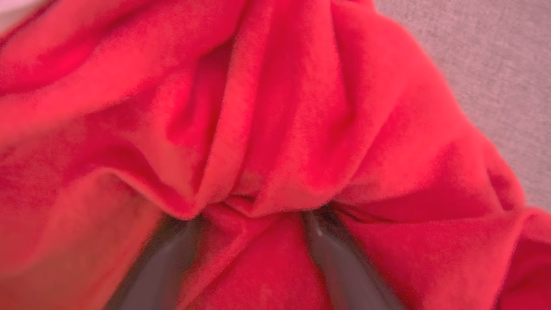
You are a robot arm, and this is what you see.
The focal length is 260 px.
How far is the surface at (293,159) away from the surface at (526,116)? 97 millimetres
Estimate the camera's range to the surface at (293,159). 78 millimetres
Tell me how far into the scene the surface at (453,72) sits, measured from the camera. 97 millimetres
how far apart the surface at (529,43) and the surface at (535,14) 13 millimetres
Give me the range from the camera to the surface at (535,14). 103 millimetres
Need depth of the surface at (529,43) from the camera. 102 millimetres
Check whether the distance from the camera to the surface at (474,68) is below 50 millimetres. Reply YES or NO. NO
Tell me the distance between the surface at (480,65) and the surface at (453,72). 12 millimetres
